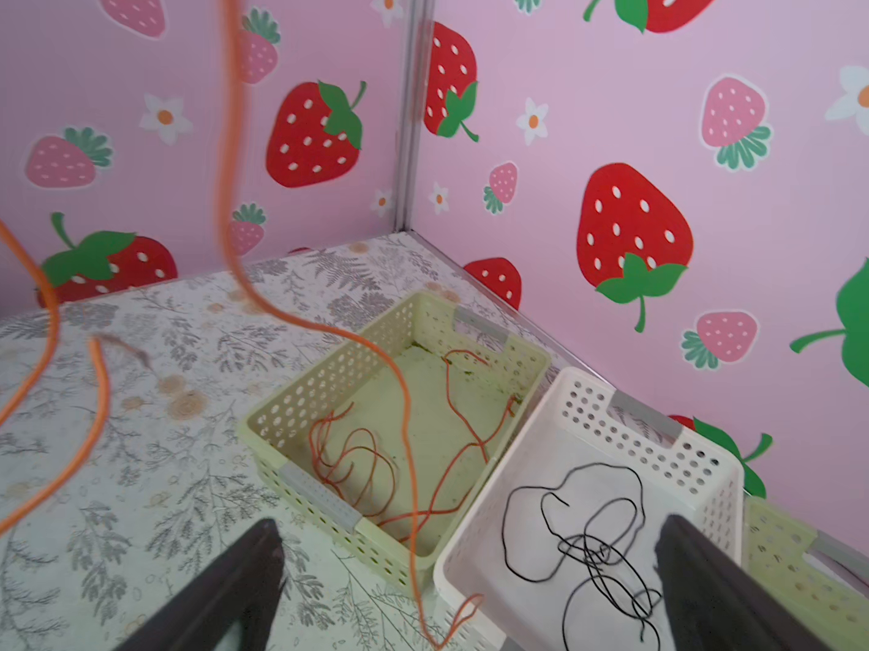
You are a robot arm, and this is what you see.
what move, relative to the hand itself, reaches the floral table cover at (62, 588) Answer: The displacement from the fingertips to the floral table cover at (62, 588) in the end-effector frame is 12.4 in left, 9.5 in down and 5.3 in forward.
